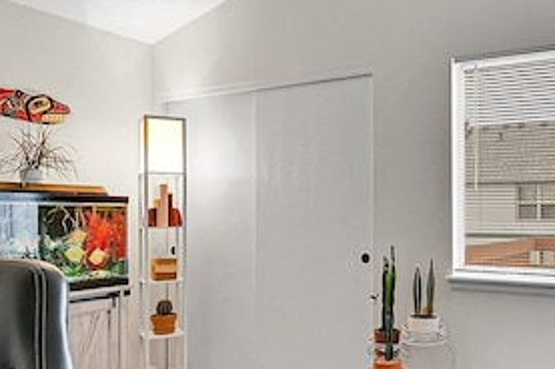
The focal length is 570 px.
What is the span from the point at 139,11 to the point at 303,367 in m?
2.55

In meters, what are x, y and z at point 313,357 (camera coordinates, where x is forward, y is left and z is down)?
(3.54, -0.24, 1.09)

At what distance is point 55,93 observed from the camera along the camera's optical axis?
3.95 metres

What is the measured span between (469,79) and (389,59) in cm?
48

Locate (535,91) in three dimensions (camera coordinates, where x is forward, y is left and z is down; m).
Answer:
(2.81, -1.34, -0.49)

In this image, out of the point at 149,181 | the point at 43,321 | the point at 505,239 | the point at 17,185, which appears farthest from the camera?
the point at 149,181

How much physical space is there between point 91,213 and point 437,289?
2.11m

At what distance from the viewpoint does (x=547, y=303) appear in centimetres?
263

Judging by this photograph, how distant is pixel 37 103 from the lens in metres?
3.81

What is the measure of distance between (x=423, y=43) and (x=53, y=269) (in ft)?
8.13

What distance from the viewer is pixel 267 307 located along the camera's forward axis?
12.5 feet

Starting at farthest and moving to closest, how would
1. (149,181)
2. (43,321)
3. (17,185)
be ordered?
1. (149,181)
2. (17,185)
3. (43,321)

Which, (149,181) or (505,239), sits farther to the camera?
(149,181)

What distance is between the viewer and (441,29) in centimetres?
308

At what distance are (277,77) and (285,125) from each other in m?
0.31

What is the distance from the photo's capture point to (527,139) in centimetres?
282

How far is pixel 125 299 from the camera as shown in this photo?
361 cm

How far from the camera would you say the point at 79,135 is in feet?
13.3

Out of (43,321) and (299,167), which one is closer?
(43,321)

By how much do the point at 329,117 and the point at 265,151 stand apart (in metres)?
0.55

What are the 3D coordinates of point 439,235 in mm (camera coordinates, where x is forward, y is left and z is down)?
(3013, -894, 280)

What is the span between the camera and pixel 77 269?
11.9ft

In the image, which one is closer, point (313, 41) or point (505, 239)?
point (505, 239)
